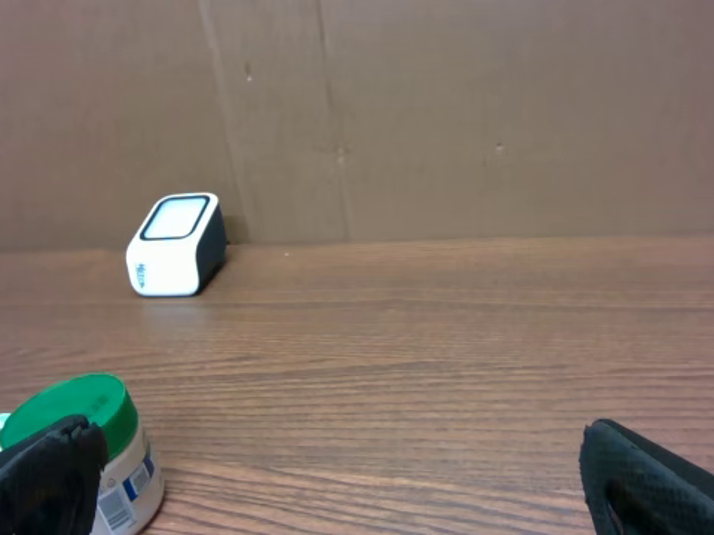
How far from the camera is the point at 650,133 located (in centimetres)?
52.7

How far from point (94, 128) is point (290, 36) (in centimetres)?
32.0

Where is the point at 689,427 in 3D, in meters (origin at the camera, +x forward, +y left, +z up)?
(0.315, -0.217, -0.104)

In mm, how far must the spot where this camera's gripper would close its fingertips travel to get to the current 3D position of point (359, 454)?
248

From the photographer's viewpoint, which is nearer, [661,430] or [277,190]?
[661,430]

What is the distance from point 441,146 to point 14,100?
0.606 metres

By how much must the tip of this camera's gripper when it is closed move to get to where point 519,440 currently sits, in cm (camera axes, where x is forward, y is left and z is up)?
(22.5, -10.9, -8.0)

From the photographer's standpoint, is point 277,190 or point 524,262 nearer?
point 524,262

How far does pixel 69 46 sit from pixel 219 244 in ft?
1.075

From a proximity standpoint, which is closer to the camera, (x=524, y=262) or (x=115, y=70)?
(x=524, y=262)

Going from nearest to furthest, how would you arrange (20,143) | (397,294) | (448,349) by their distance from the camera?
(448,349) < (397,294) < (20,143)

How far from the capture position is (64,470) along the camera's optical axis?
0.083 m

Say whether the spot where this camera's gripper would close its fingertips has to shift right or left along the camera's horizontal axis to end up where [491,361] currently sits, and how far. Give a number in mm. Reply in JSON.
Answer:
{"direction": "right", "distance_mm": 112}

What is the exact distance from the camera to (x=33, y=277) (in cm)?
67.6

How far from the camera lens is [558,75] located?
51.9 cm

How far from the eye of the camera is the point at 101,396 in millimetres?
274

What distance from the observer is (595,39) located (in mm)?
497

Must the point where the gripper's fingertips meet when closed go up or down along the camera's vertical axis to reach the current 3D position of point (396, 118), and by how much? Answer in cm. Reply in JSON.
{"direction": "up", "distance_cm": 21.2}

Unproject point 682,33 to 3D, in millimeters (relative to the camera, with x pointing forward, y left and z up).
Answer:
(480, -325, 234)

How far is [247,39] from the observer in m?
0.567

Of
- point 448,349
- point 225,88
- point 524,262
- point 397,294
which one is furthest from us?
point 225,88

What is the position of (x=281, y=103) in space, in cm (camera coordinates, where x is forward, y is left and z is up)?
(59.4, 9.3, 20.3)

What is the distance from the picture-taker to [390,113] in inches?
22.57

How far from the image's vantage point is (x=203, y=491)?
311 mm

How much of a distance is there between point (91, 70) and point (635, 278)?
70.4 centimetres

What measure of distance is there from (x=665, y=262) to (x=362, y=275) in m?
0.325

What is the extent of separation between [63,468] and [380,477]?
253mm
